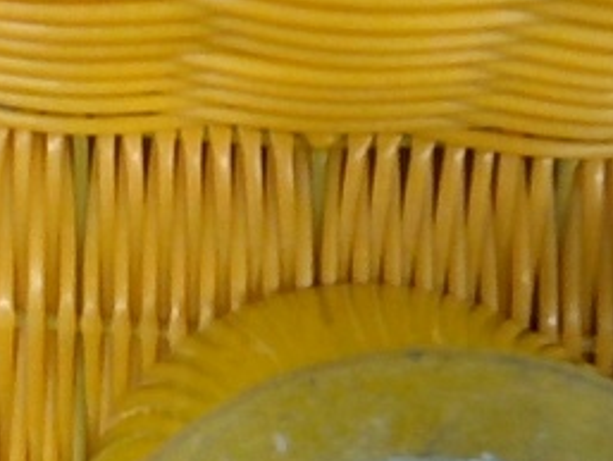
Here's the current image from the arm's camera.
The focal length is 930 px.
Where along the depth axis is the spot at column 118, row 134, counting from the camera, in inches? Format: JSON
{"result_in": 6.2}
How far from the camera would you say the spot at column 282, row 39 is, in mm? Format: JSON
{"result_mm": 133}
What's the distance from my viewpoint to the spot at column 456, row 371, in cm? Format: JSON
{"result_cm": 11.8}
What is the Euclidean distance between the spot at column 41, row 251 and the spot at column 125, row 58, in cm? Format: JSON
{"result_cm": 4.0}
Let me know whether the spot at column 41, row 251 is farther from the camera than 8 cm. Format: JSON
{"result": true}
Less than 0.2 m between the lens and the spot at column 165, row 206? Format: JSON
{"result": true}
